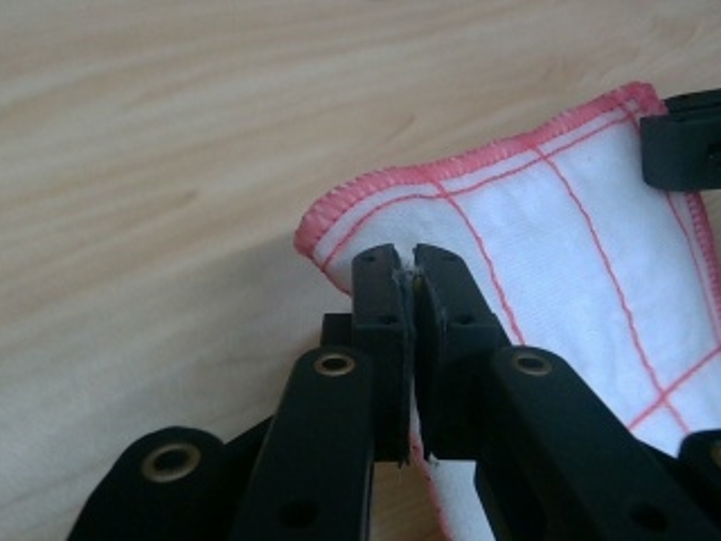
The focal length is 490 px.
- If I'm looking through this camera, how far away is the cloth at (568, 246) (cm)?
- Somewhere near 15.2 cm.
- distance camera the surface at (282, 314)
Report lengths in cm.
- It's 15.3 cm away.
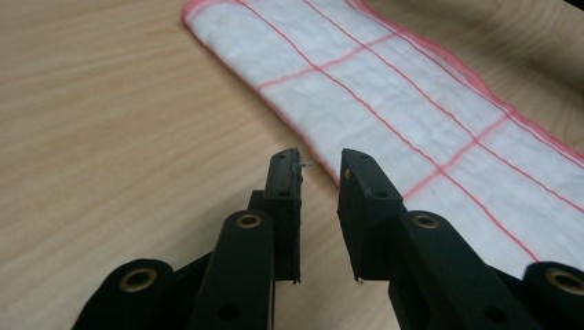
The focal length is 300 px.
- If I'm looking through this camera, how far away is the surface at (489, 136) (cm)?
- Somewhere near 18.4 cm.
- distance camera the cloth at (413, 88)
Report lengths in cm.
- It's 19.8 cm away.
